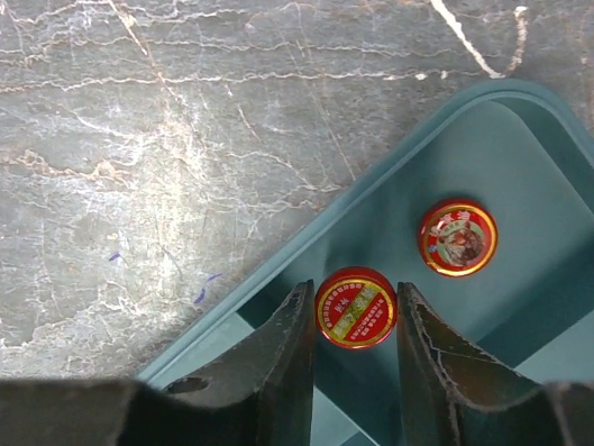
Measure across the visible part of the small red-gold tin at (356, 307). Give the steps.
Real size ≈ 2.6 cm
Edge pixels: (356, 266), (356, 348)
Apparent size = 348 − 266 = 82 px
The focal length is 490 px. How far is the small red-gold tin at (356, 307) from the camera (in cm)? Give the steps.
Depth = focal length × real size / apparent size = 490 × 2.6 / 82 = 15.5 cm
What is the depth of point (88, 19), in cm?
14.3
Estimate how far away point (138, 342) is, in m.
0.175
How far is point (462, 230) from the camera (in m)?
0.155
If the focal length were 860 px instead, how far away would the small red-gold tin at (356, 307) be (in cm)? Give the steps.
Depth = focal length × real size / apparent size = 860 × 2.6 / 82 = 27.3 cm
